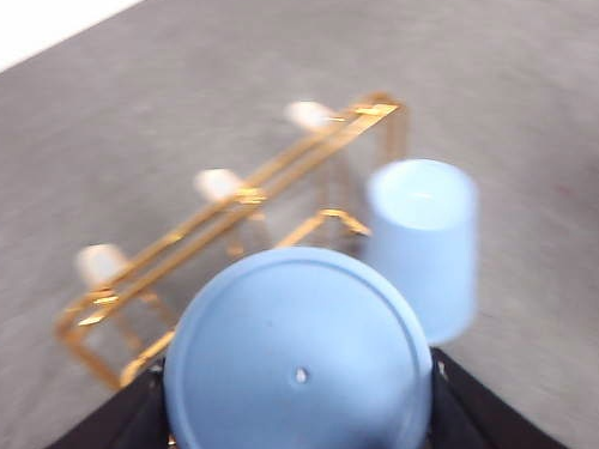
> Camera-to-blue ribbed cup at pixel <300, 384> range?
10.4 centimeters
> Please tell me the depth of the spot at <443, 103> as seen from the camera.
56.6 centimeters
> If I'm looking through this camera, how far away is the spot at <377, 378>?
10.6 centimeters
> Give the depth of the spot at <90, 346> relative to the camera.
43.8 centimeters
> Compute the depth of the spot at <129, 167> in camera coordinates.
54.8 centimeters
